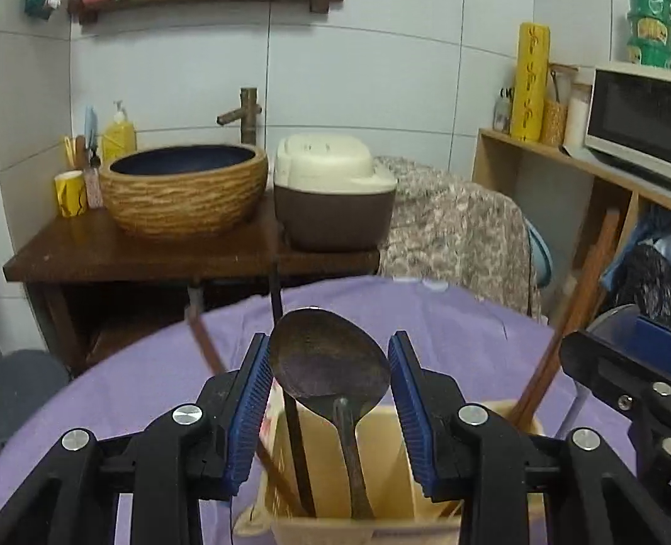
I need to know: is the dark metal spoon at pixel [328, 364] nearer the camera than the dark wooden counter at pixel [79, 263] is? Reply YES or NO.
YES.
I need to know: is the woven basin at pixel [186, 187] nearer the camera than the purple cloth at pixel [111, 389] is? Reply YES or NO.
NO.
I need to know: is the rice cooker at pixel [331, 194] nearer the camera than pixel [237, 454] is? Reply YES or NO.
NO.
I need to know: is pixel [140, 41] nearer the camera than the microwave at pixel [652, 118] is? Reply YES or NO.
NO.
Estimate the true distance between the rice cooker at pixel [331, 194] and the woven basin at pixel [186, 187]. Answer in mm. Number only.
259
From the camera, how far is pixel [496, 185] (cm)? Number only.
124.7
